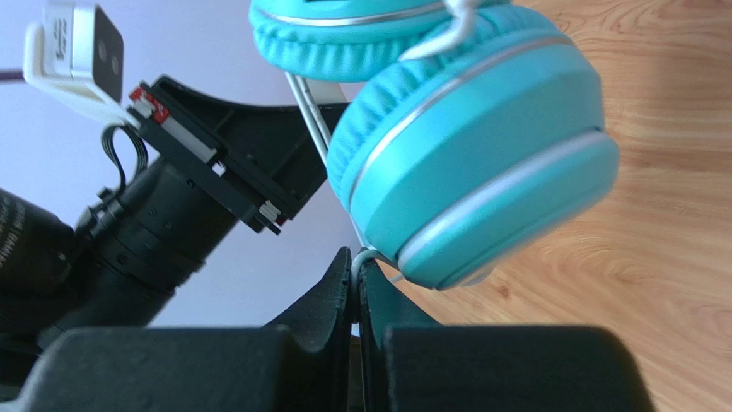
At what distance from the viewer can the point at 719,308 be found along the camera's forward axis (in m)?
0.250

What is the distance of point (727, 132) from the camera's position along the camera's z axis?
0.848 ft

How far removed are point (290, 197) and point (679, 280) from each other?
26.0cm

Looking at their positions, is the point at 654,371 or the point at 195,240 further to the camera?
the point at 654,371

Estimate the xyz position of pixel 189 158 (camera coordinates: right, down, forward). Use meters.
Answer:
(-0.086, -0.023, 0.196)

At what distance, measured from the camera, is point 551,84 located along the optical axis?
99mm

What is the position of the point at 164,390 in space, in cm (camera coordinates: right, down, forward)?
(-1.5, 1.4, 3.0)

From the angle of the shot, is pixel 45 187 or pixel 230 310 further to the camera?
pixel 230 310

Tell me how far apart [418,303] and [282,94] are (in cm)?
41.0

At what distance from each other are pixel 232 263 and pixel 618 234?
0.597 m

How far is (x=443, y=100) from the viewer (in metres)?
0.100

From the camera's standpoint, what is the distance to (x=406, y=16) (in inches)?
4.24

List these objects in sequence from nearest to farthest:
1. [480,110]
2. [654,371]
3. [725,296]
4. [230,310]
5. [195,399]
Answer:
[195,399], [480,110], [725,296], [654,371], [230,310]

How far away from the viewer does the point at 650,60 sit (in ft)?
1.014

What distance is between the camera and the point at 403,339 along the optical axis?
0.110ft

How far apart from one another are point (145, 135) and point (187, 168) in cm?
2.5

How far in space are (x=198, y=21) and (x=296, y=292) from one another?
49.3cm

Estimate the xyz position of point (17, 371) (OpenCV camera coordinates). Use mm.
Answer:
(-168, 80, 192)

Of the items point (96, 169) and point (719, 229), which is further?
point (96, 169)

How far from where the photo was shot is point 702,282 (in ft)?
0.850

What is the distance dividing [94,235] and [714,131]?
0.371 m

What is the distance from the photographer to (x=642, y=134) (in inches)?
12.06

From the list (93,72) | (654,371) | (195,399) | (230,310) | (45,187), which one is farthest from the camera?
(230,310)
